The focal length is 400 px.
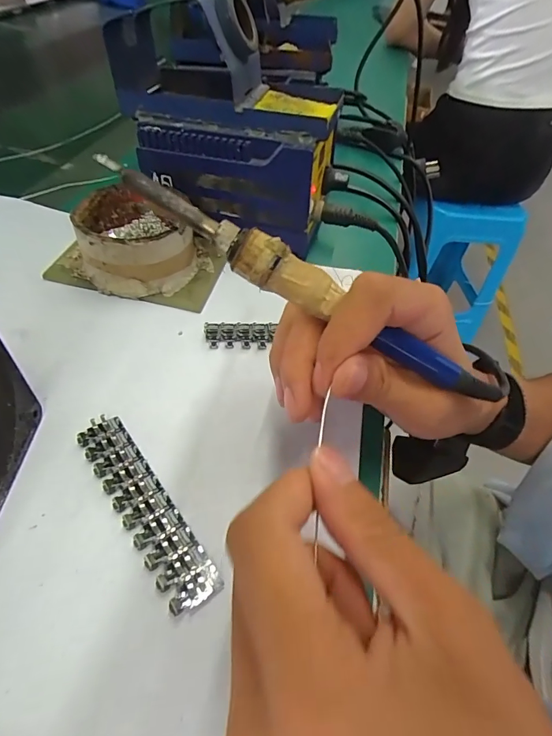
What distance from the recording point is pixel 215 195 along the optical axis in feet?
1.039

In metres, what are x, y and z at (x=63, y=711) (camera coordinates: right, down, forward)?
(-0.078, 0.126, 0.147)

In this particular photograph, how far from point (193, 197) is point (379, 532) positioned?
0.954ft

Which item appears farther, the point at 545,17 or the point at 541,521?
the point at 545,17

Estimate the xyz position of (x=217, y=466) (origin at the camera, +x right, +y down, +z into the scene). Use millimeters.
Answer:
(-32, 53, 217)

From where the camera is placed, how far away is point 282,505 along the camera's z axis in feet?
0.403

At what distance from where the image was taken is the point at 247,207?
0.317 m

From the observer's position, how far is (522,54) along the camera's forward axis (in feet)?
2.599

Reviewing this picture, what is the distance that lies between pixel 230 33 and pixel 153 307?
0.188 m

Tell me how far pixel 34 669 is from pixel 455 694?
149mm

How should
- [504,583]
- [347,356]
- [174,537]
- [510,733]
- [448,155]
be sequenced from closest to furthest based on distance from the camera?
[510,733] < [347,356] < [174,537] < [504,583] < [448,155]

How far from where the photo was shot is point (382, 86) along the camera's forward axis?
3.282 ft

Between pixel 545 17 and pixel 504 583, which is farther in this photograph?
pixel 545 17

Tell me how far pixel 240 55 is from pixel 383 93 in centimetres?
94.2

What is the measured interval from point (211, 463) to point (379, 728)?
147 mm

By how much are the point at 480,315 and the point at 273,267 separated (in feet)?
3.987

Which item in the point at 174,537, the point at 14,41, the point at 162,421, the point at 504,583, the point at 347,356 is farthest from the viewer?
the point at 14,41

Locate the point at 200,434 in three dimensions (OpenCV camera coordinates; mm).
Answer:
(-44, 38, 230)

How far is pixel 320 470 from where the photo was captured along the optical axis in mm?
138

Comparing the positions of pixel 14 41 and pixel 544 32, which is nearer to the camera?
pixel 14 41

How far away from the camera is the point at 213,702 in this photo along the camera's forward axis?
0.157 metres

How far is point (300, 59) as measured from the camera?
0.389 meters

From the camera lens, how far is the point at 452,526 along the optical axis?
377mm
